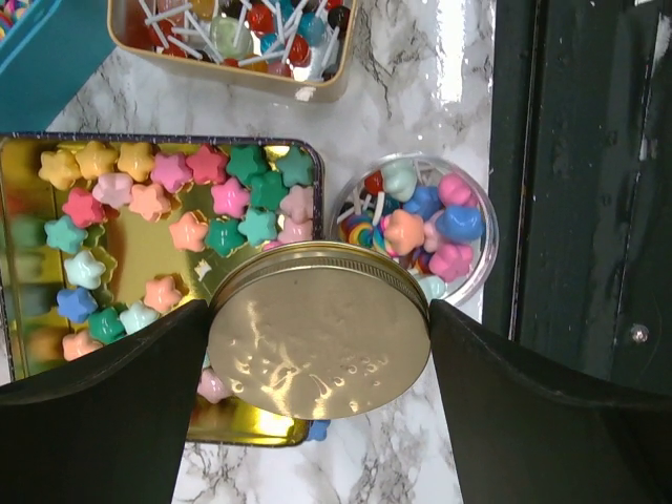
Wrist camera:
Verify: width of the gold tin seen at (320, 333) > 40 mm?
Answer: yes
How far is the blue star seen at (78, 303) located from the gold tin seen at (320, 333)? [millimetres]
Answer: ~192 mm
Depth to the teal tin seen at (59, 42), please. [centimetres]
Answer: Around 21 cm.
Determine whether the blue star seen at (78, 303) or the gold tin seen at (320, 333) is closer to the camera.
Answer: Closer: the gold tin
